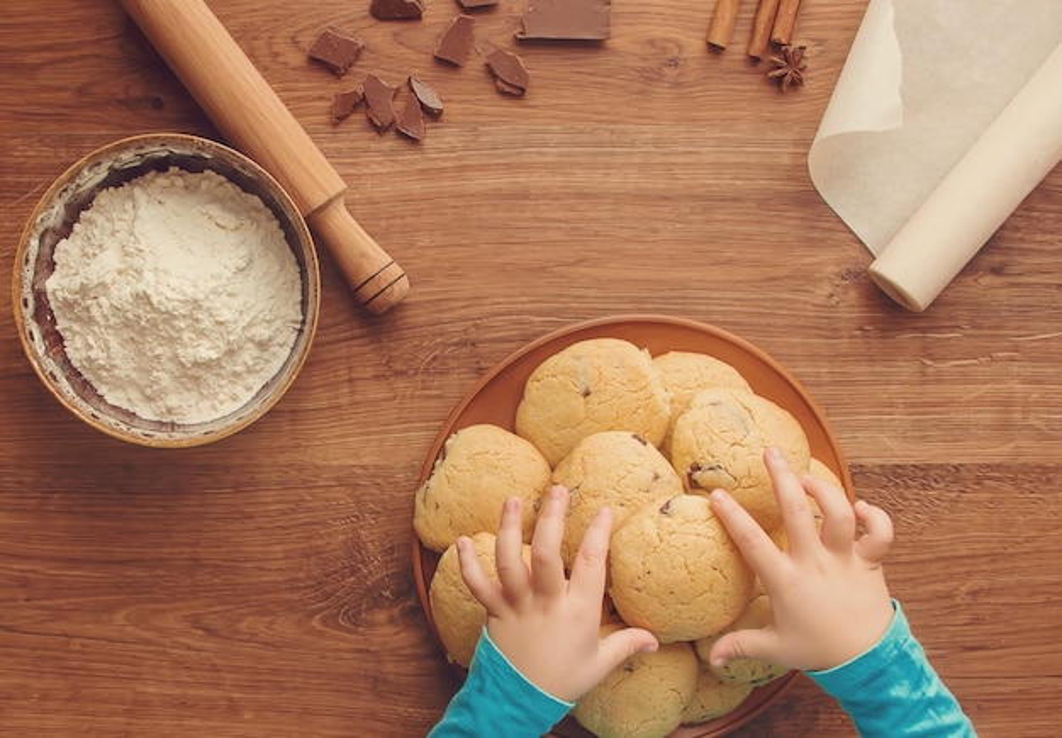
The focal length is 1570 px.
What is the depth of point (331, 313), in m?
0.85
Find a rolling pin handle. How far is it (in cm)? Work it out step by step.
Position in the image: (358, 258)
Edge pixels: (321, 207), (396, 304)
Span in the image = √((396 − 321)² + (304 − 207)²) = 123 px
Actual span ≈ 6.4 cm
Depth = focal length × actual span ÷ span in the image = 1570 × 6.4 ÷ 123 = 81.7 cm
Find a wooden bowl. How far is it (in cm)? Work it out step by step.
Position in the image: (61, 226)
Edge pixels: (112, 433), (180, 134)
Span in the image = √((180 − 112)² + (433 − 134)²) = 307 px
Actual span ≈ 15.5 cm
Depth = focal length × actual span ÷ span in the image = 1570 × 15.5 ÷ 307 = 79.3 cm
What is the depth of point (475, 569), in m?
0.73
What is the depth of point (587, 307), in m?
0.85
